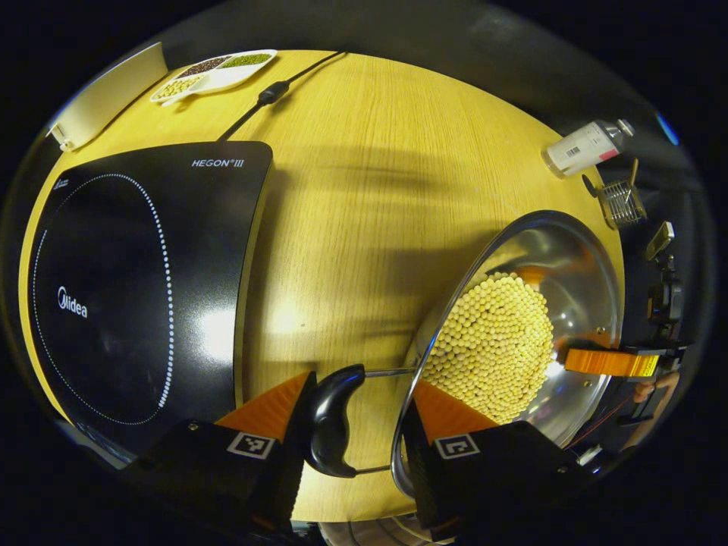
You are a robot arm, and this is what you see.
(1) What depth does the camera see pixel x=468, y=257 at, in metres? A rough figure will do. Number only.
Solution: 0.18
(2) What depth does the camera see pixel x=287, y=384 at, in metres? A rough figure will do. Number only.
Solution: 0.13
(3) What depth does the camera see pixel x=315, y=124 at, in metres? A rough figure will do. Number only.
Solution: 0.18
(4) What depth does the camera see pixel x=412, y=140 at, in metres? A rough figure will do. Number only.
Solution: 0.19
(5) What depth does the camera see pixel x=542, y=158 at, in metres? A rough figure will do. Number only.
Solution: 0.24
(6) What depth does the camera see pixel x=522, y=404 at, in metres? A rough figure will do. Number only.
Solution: 0.19
